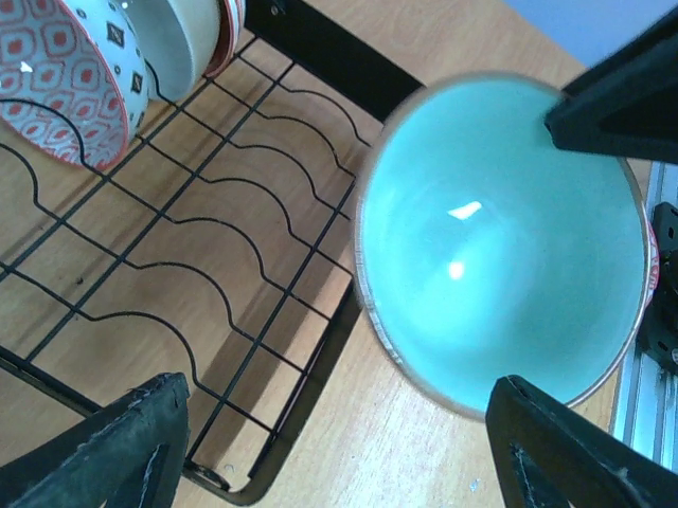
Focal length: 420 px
Question: Under 60 mm from my fingertips to the turquoise bowl seen at x=510, y=242?
Answer: nope

Question: I need to point straight at the red-and-white patterned bowl seen at x=66, y=74. How much left/right, how much up/down? In millimetres, please. Reply in plain English.
Answer: That's 169 mm left and 59 mm up.

Question: Along the gripper's pointing direction, how far is the fingertip plane from the red-and-white patterned bowl seen at x=66, y=74? In millimetres, please. Reply in plain English.
Answer: Approx. 200 mm.

